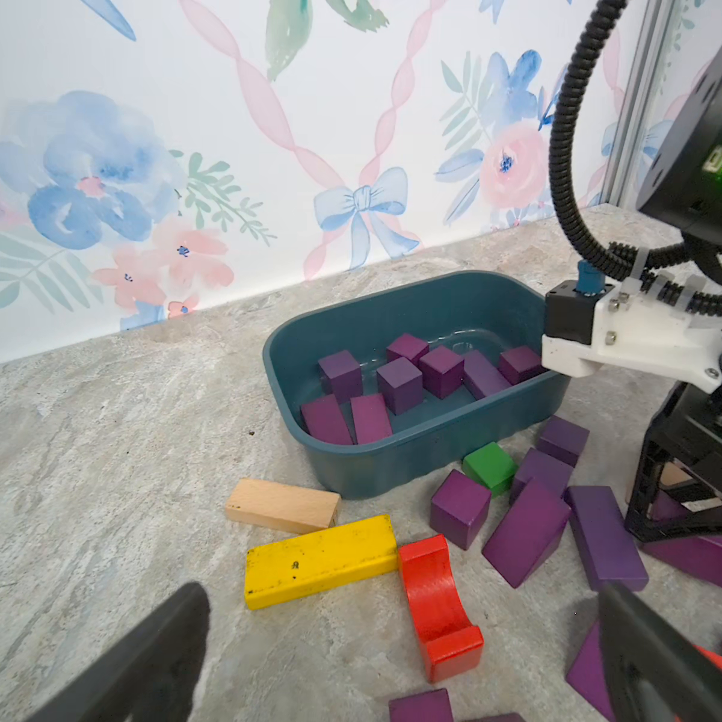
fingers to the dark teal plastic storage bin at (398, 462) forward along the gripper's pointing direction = 5.8 in
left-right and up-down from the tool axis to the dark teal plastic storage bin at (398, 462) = left: 0.2 in, down: 3.3 in
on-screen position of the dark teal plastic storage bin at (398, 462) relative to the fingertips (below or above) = above
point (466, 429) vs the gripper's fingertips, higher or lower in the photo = higher
